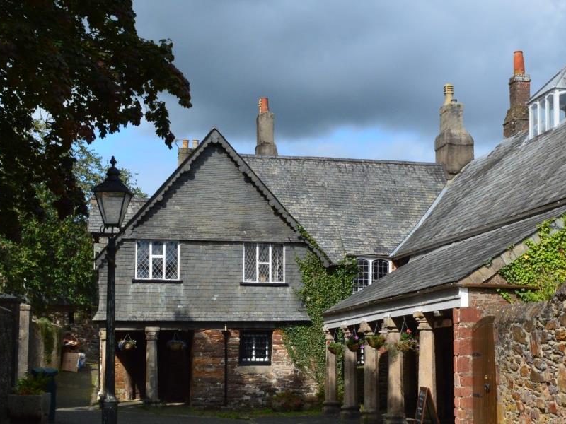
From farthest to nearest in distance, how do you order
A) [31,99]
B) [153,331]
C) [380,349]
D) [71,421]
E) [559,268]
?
[153,331]
[380,349]
[71,421]
[559,268]
[31,99]

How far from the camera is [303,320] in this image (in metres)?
32.5

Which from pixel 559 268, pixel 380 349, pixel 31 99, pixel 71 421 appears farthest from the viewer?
pixel 380 349

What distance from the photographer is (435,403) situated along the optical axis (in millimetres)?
19967

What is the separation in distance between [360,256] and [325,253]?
3.66ft

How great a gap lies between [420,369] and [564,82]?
11317 mm

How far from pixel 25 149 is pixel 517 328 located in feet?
23.6

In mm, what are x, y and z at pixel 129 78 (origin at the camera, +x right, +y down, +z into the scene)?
(-2208, -1931, 15348)

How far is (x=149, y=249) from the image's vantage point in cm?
3260

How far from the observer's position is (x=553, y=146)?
82.9 ft

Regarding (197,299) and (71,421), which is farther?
(197,299)

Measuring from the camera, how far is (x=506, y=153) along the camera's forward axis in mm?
30185

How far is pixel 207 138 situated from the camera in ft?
110

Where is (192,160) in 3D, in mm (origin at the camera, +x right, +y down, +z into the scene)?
(-2827, -1637, 33430)

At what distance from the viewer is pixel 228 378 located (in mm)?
32119

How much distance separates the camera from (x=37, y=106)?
14.2 m

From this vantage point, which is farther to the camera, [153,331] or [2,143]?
[153,331]

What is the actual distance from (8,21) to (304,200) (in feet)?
74.5

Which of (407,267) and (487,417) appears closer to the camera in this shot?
(487,417)

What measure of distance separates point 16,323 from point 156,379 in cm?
1470

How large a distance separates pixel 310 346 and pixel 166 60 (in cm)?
1830

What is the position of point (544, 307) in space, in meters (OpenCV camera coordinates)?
(3.30, 1.20, 13.16)

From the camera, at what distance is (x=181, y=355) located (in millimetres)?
36003
